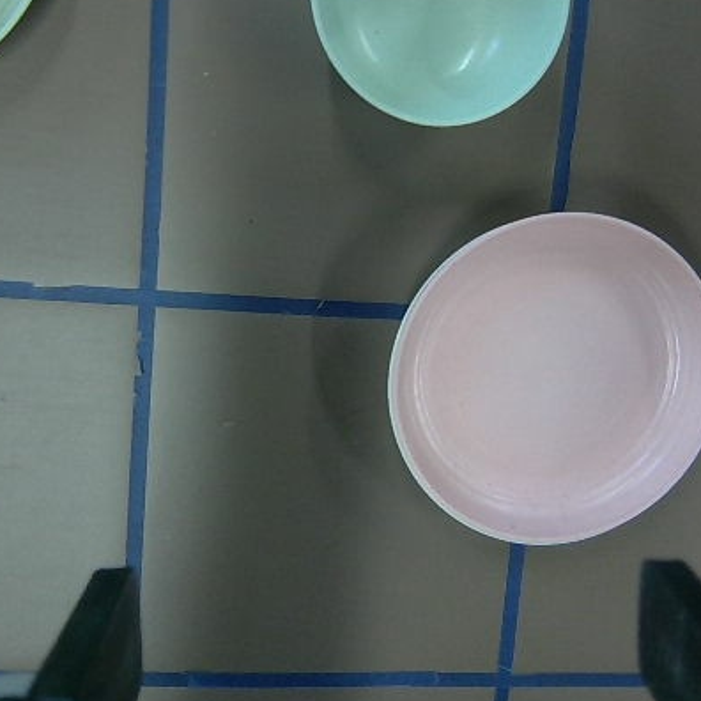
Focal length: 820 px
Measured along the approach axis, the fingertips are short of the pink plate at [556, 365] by 34.5 cm.
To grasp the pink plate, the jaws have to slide right.
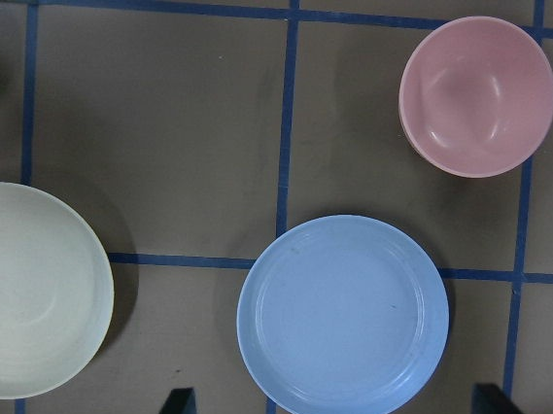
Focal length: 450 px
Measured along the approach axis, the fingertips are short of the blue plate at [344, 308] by 28.4 cm.
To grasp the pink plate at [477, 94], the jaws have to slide right.
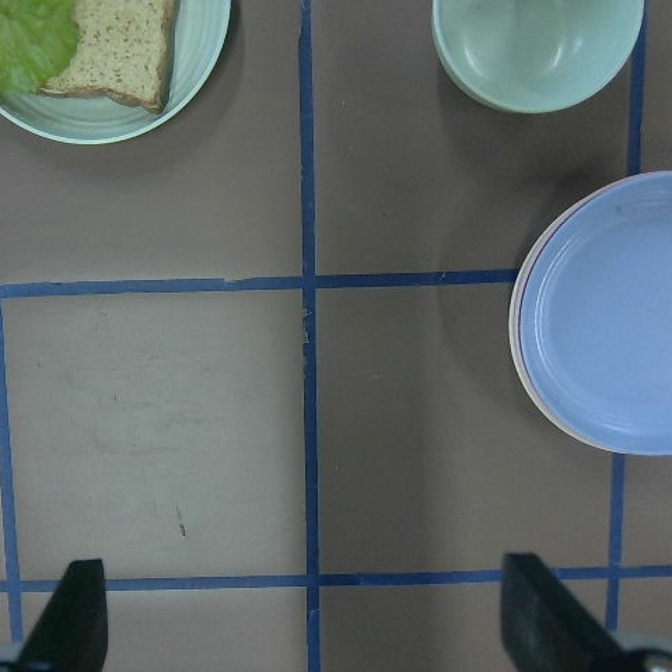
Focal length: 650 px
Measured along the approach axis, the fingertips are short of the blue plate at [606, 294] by 33.4 cm.
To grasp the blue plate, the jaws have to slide right.
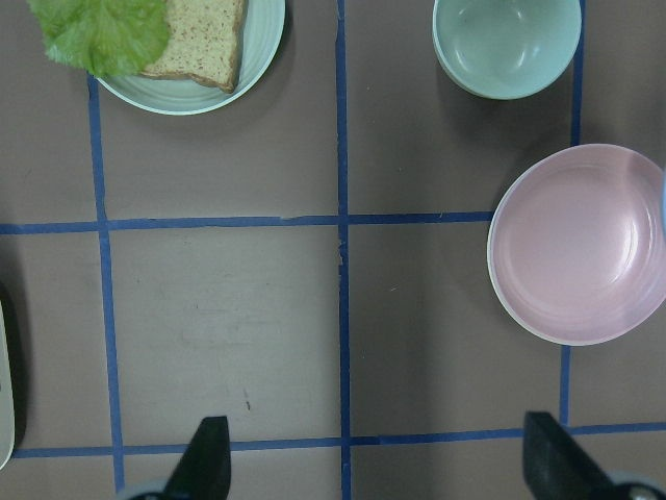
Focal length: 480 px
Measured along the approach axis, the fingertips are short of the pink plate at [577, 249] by 35.1 cm.
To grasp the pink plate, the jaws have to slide right.
